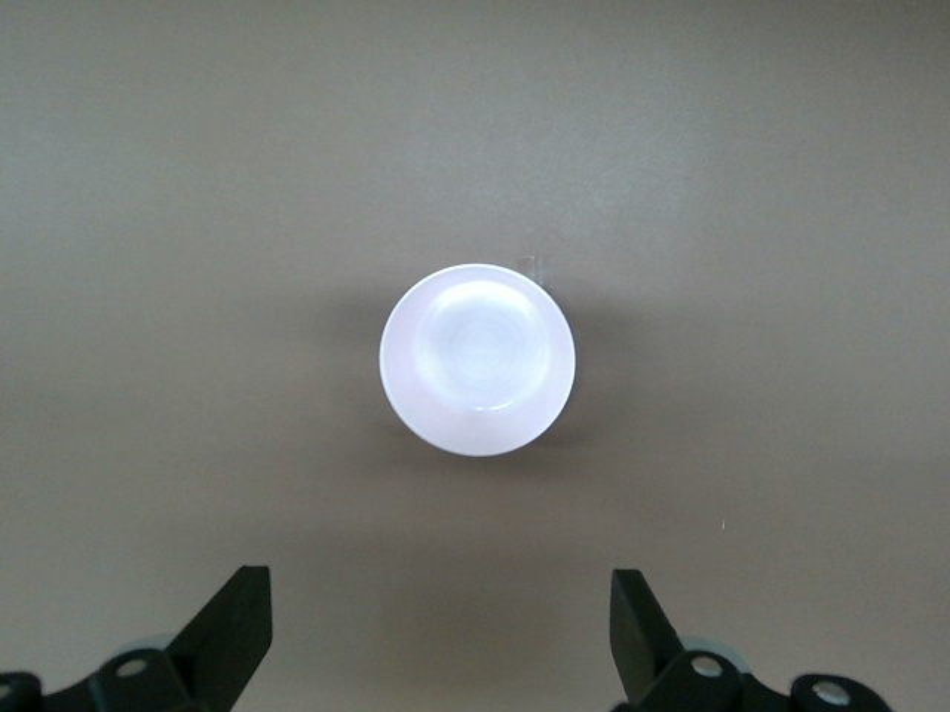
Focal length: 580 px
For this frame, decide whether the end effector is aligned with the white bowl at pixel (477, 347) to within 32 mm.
no
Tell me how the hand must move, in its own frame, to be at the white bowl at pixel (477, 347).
right: 8 mm, up: 52 mm, forward: 231 mm
